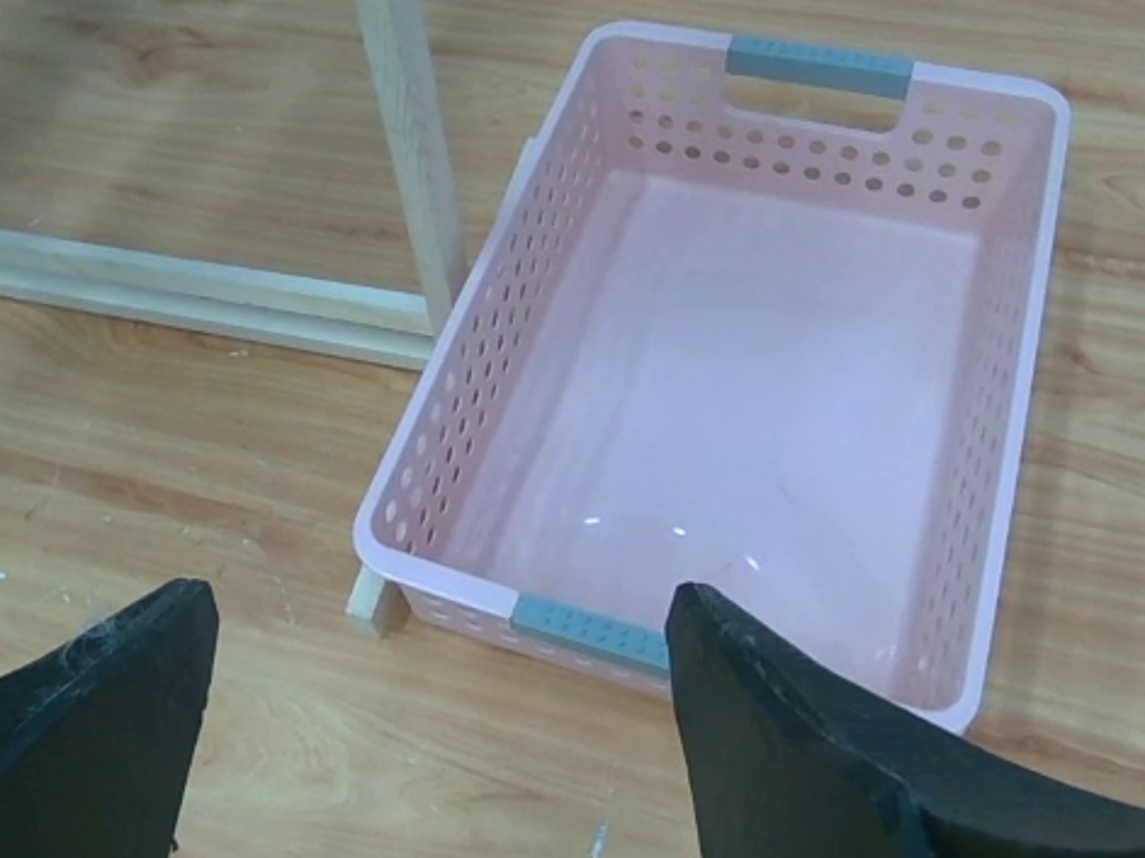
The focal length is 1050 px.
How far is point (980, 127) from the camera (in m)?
0.45
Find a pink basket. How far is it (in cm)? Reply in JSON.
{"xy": [715, 409], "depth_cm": 46.8}
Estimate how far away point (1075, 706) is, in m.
0.39
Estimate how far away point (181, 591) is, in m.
0.14
